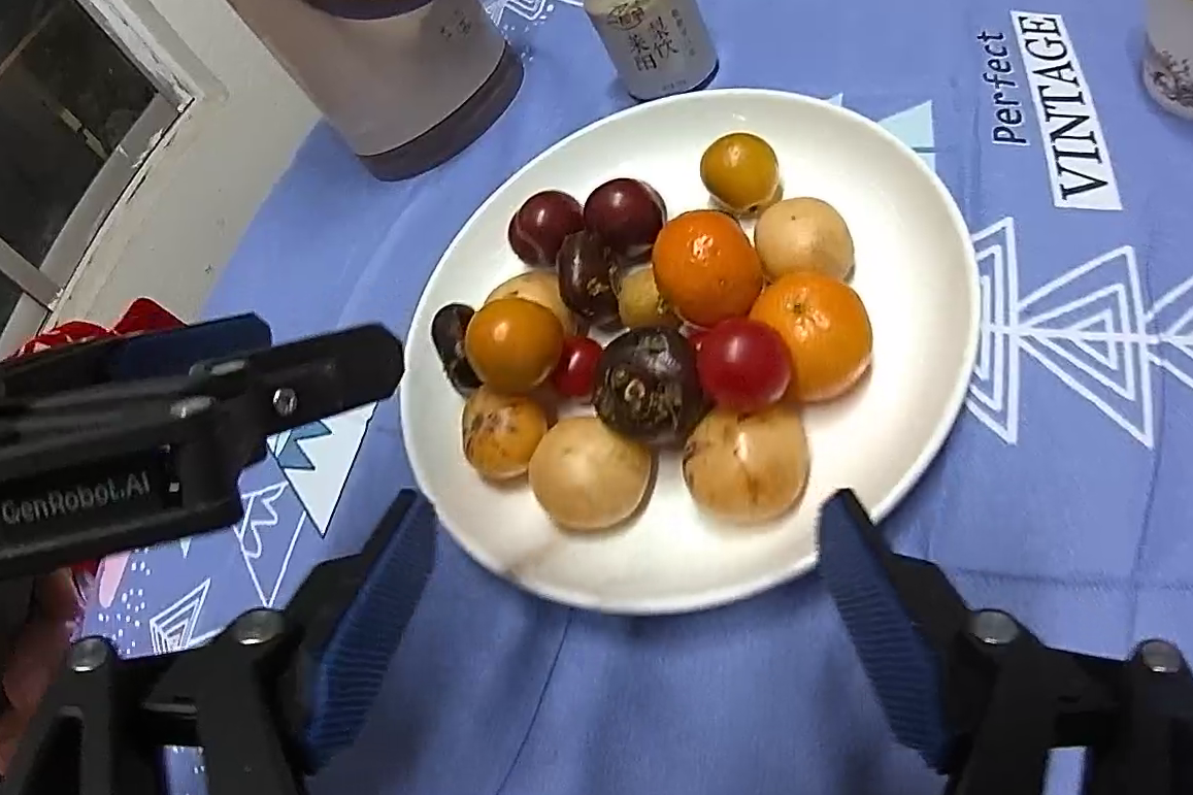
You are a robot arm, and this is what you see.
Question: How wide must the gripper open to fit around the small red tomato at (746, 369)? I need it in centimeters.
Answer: 2.9 centimeters

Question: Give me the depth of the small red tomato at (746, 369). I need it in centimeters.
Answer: 19.4 centimeters

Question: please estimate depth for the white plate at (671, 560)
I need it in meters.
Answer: 0.222 meters

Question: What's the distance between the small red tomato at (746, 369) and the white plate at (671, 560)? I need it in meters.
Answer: 0.079 meters

